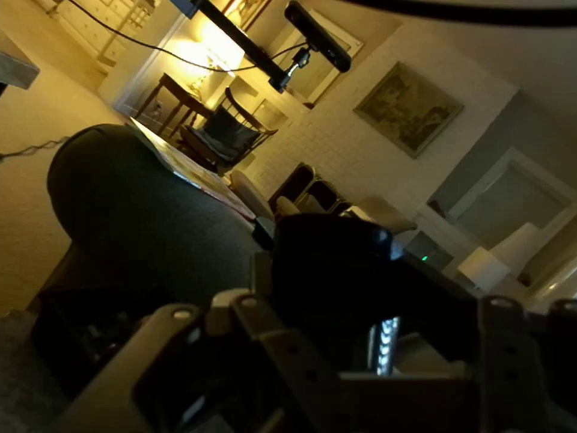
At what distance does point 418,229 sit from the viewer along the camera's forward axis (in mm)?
3802

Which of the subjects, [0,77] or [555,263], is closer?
[0,77]

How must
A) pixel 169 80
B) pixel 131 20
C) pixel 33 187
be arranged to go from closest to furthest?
pixel 33 187
pixel 169 80
pixel 131 20

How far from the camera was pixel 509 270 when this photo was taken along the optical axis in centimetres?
339.5

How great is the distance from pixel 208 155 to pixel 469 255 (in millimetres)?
2254

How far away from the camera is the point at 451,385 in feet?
0.317

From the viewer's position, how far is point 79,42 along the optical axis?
4.310 meters

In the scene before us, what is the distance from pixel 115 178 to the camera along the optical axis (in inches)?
23.72

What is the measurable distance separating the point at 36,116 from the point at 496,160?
3432 mm

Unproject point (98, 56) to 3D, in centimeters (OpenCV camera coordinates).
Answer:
(-188.7, -158.3, 425.8)

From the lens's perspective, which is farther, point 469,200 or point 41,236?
point 469,200

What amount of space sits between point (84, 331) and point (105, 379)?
0.350m

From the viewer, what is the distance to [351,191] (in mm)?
3949

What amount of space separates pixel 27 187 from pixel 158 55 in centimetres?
273.8

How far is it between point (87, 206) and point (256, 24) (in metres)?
4.226

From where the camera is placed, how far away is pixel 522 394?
0.275 ft

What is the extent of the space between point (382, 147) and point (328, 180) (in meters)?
0.544

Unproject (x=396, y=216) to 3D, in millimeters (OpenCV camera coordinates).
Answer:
(790, -2, 3303)

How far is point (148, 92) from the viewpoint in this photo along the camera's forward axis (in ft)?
14.050

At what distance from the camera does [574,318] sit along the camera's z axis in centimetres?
11.9

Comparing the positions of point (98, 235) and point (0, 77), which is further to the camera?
point (98, 235)

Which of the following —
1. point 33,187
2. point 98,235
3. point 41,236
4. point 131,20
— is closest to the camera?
point 98,235

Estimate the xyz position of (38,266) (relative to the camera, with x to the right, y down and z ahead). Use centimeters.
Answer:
(-81.3, 16.1, 137.6)
